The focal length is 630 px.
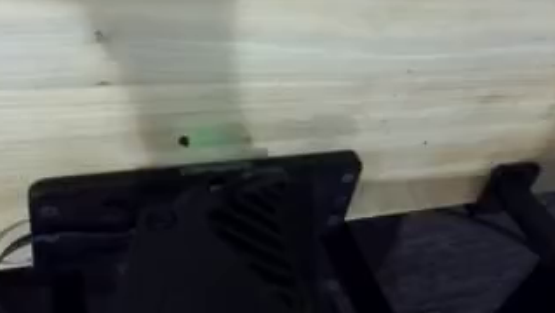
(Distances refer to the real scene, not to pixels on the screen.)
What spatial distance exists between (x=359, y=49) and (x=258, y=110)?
0.222 ft

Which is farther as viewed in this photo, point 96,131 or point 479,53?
point 479,53

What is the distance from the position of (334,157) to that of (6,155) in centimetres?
19.0

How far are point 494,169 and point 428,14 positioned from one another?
178 mm

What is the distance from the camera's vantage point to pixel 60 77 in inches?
12.29

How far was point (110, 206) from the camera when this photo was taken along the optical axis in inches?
14.45

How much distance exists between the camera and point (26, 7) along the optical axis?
28.4 centimetres

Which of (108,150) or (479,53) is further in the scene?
(479,53)

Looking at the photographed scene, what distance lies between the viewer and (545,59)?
41.6 centimetres

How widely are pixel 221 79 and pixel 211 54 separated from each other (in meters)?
0.017

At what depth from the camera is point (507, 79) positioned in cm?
41.6

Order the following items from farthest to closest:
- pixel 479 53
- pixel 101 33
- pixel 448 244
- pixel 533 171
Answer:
pixel 448 244 > pixel 533 171 > pixel 479 53 > pixel 101 33

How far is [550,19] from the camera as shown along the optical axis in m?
0.391

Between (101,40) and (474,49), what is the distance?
223 millimetres

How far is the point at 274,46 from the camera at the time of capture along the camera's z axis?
33.9 centimetres

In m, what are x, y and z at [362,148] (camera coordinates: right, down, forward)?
(0.057, -0.005, 0.418)

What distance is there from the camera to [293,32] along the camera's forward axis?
13.25 inches

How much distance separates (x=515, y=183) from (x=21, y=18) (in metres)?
0.367

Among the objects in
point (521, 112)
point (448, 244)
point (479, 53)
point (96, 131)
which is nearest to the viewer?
point (96, 131)

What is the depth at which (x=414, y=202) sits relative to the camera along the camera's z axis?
48.0 centimetres

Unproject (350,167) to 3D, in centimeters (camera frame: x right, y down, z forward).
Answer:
(4.8, 0.7, 41.0)

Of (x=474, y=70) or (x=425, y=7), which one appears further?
(x=474, y=70)

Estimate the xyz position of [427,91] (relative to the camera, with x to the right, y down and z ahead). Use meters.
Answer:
(0.097, -0.042, 0.401)
